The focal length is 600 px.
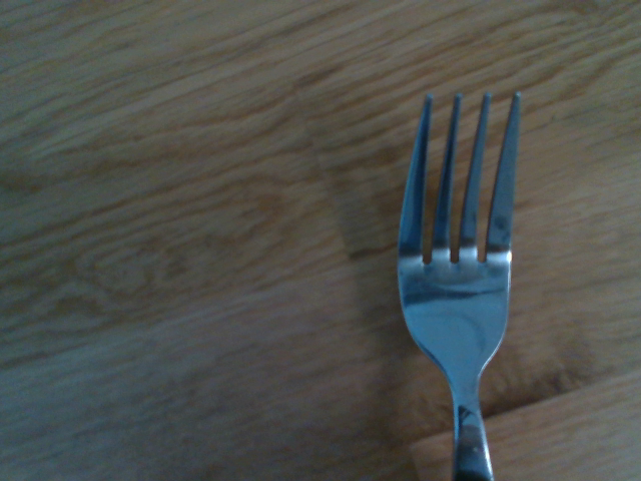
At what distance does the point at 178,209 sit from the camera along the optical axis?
0.515 feet

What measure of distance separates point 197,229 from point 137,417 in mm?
50

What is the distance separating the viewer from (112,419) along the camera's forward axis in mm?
155

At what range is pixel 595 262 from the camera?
15.5 centimetres

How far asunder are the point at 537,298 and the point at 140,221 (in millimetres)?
103

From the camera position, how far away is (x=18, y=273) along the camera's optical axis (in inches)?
6.18

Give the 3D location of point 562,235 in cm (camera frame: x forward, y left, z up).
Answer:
(15.6, -6.2, 0.2)

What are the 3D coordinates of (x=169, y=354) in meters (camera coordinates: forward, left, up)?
(0.156, 0.038, -0.029)

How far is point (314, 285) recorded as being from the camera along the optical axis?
15.6 cm

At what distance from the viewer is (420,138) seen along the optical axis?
0.499 feet

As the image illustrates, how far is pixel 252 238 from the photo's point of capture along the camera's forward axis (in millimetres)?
156

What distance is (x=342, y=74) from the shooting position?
158 millimetres

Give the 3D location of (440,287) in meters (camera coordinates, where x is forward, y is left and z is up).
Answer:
(0.144, -0.029, -0.011)

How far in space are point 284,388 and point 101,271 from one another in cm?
5.6

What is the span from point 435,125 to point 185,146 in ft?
0.21

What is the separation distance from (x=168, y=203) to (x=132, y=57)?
0.128 ft

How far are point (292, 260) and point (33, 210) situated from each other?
0.223 ft

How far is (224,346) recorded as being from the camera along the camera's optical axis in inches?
6.13
